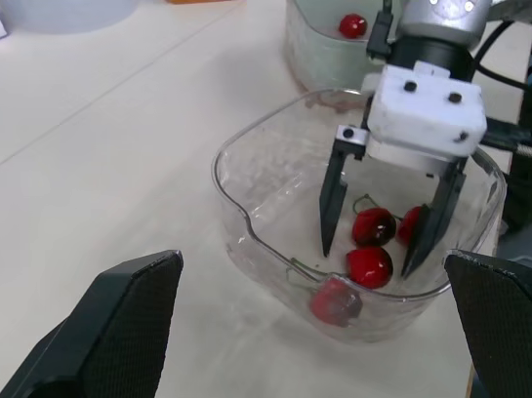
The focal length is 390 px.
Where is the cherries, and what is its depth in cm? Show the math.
Pixel: (370, 263)
Opposite edges: (349, 271), (391, 264)
Size in pixels = sqrt((391 - 349)^2 + (271 - 264)^2) = 43 px
Actual size: about 2.7 cm
Distance from the camera = focal length * actual size / size in pixels = 390 * 2.7 / 43 = 24.5 cm
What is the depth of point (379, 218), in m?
0.27
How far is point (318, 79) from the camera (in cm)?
37.3
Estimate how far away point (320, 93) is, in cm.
30.5
